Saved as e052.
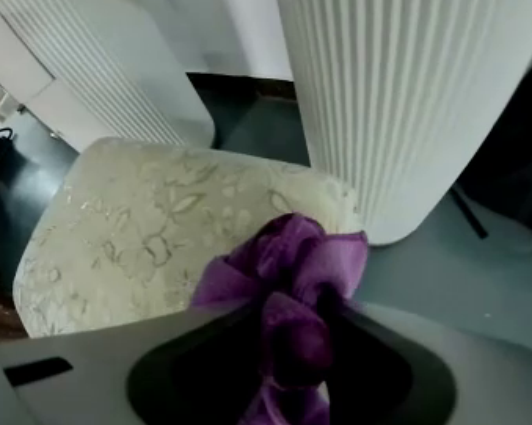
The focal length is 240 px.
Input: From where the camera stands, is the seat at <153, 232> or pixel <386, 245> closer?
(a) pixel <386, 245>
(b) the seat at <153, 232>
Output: b
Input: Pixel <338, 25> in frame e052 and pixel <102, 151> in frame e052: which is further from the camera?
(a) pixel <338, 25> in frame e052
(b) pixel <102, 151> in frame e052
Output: b
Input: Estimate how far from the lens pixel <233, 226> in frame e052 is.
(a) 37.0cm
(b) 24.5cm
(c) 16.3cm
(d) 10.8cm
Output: c
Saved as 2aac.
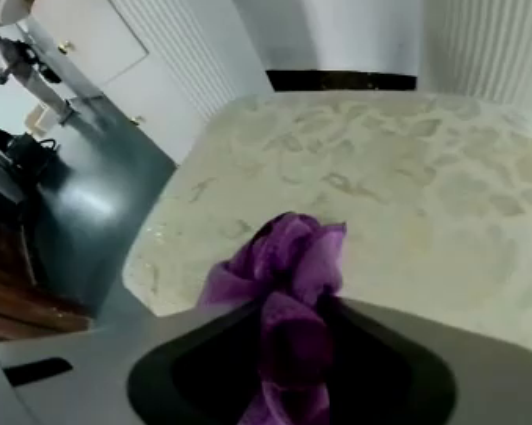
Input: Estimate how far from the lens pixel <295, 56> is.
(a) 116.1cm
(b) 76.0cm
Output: b
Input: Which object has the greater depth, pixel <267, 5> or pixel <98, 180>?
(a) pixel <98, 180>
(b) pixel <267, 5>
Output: a
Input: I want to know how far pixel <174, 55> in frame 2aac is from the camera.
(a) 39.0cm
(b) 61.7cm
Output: a
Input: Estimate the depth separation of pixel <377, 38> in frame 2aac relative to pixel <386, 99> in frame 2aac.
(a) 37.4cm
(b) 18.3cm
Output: a
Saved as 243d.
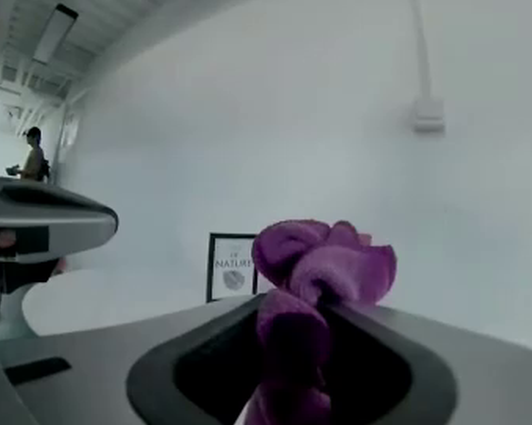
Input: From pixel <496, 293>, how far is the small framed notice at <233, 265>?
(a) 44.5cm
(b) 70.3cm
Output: b
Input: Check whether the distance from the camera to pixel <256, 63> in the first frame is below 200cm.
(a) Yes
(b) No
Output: a
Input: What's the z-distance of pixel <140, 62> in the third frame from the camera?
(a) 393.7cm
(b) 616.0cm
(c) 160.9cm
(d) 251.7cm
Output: c
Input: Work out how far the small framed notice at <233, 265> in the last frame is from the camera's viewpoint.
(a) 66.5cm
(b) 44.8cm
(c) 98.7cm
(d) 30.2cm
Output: a
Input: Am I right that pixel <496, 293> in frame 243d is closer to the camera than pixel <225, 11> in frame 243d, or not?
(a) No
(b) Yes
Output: b
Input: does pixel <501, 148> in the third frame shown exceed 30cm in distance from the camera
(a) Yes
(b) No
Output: a
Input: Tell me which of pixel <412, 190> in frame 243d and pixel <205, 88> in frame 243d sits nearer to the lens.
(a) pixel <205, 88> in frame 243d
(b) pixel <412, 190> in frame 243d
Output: b
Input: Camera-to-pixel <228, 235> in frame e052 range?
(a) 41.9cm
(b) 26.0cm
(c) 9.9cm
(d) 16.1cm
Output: d
